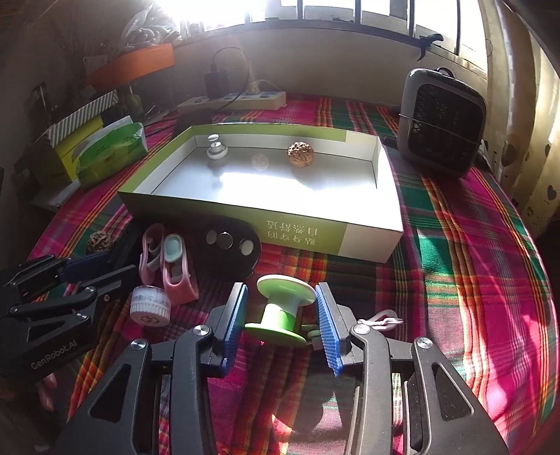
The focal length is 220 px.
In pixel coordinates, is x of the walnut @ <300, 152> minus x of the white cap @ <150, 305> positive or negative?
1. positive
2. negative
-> 1.
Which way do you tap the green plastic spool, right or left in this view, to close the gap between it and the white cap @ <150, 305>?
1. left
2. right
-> 1.
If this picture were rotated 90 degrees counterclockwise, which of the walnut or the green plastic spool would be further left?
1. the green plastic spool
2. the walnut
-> 2.
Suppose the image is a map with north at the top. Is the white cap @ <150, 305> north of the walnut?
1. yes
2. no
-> 2.
